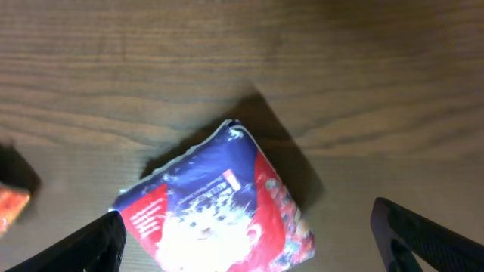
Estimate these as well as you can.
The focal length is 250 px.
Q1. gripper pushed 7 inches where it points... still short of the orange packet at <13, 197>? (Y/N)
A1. N.

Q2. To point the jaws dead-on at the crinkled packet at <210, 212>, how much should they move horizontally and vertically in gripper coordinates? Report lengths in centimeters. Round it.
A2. Left: 2 centimeters, down: 6 centimeters.

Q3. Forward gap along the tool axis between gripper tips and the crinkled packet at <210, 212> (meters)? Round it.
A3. Approximately 0.07 meters.

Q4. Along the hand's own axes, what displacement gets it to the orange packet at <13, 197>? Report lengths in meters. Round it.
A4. Left: 0.23 meters, down: 0.09 meters, forward: 0.13 meters.

